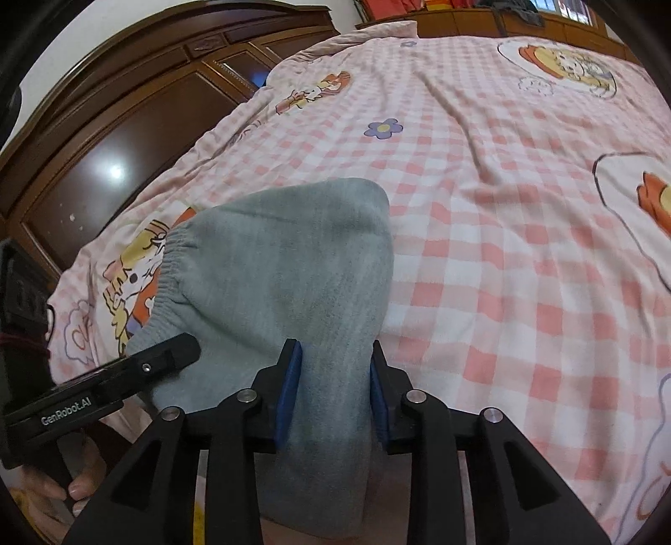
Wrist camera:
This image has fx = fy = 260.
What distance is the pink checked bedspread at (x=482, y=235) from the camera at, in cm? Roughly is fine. 15 cm
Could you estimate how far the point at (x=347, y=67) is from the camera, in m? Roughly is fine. 0.55 m
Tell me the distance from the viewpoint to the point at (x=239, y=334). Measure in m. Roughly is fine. 0.13 m
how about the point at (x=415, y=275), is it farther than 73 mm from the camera Yep
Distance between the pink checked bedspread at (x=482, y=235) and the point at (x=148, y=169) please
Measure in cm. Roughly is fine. 65 cm
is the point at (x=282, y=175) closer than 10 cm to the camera Nope
